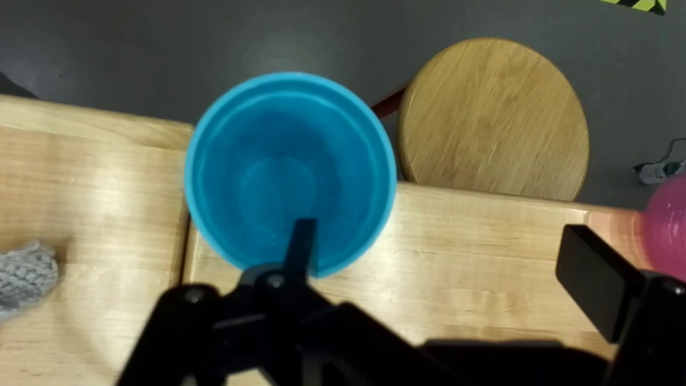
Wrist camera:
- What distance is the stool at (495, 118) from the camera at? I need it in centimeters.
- about 69.3 centimeters
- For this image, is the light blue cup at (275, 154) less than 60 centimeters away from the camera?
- yes
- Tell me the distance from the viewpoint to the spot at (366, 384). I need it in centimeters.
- about 7.8 centimeters
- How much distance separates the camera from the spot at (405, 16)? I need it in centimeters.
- about 144.5 centimeters
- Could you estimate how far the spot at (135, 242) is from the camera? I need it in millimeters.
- about 287 millimeters
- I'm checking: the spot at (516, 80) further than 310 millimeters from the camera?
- yes
